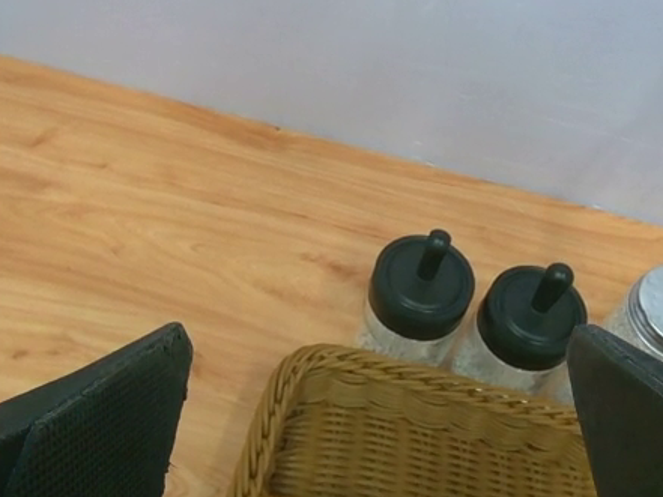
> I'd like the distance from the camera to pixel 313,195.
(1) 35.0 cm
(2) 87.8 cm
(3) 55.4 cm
3
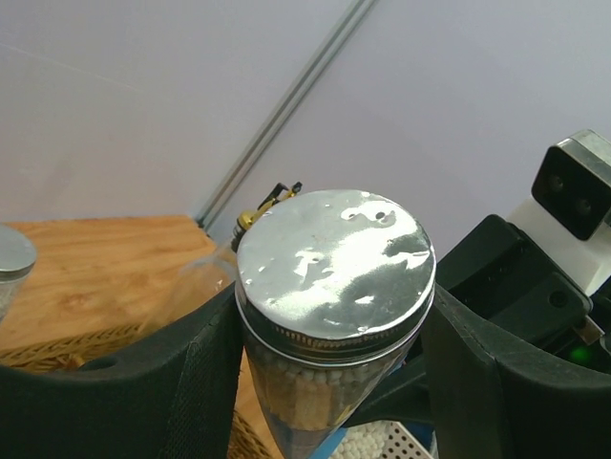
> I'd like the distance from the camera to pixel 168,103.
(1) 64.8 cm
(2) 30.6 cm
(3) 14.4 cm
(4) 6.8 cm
1
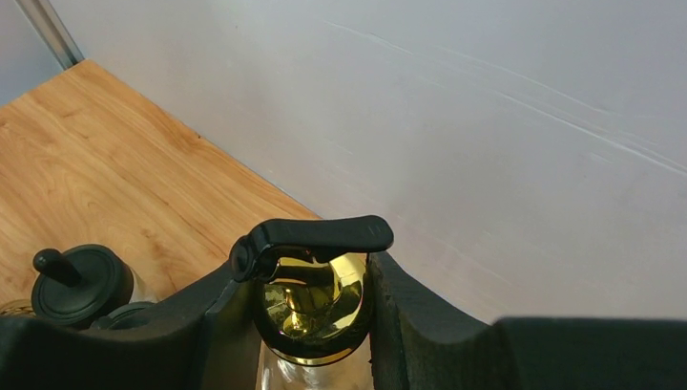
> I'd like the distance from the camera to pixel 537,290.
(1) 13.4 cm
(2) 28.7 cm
2
